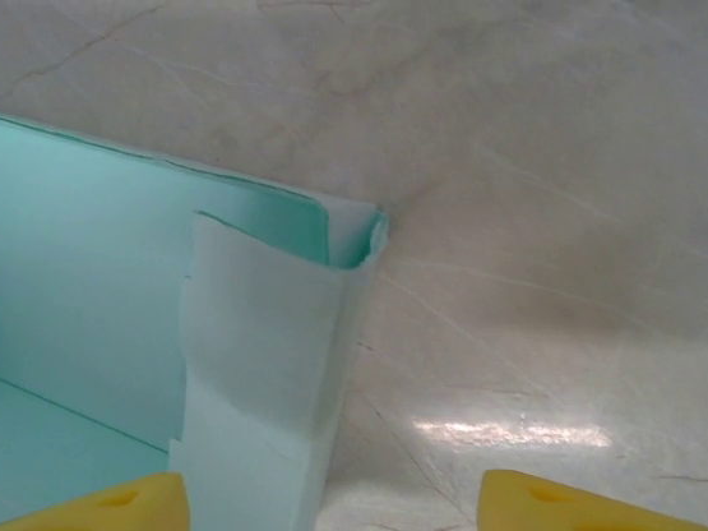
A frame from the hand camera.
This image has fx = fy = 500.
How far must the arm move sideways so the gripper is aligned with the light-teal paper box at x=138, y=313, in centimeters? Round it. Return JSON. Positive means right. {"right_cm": -6}
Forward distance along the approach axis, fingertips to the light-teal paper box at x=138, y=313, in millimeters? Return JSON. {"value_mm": 73}
